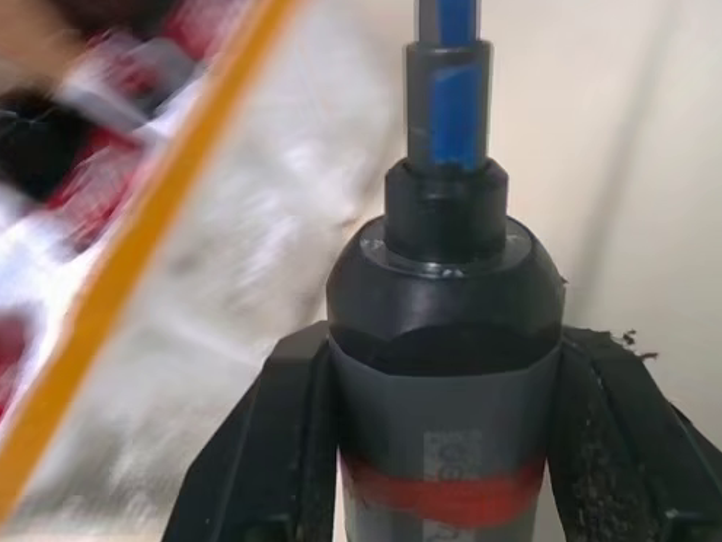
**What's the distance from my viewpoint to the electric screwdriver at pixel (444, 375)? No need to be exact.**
About 0.07 metres.

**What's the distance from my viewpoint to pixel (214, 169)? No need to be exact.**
About 0.23 metres.

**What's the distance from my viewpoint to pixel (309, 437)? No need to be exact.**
About 0.07 metres.

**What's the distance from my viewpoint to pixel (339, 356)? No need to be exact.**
About 0.08 metres.

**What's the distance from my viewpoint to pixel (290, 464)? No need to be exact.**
About 0.06 metres.

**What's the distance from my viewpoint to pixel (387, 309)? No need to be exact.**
About 0.07 metres.

